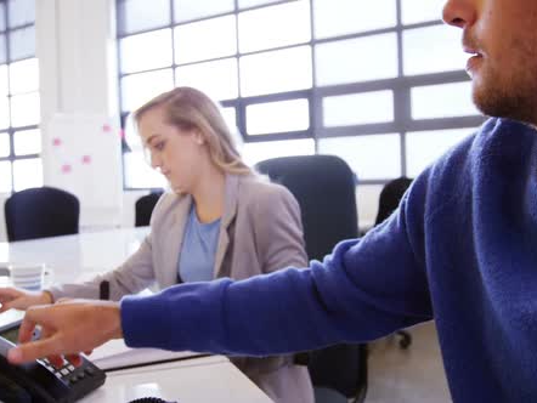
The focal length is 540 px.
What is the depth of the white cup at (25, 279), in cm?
168.6
